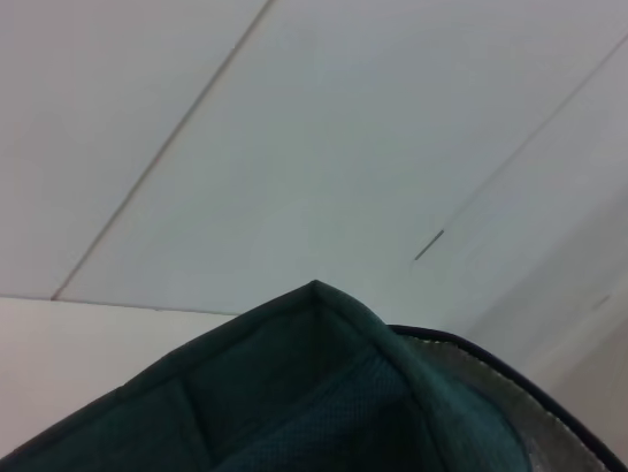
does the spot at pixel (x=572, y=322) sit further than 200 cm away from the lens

No

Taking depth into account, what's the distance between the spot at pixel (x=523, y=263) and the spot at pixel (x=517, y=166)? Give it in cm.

25.5 cm

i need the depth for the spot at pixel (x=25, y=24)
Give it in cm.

31.6 cm

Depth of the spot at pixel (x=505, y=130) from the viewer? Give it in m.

0.635 m

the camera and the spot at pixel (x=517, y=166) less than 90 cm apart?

Yes

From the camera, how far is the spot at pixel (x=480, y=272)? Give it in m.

0.856 m

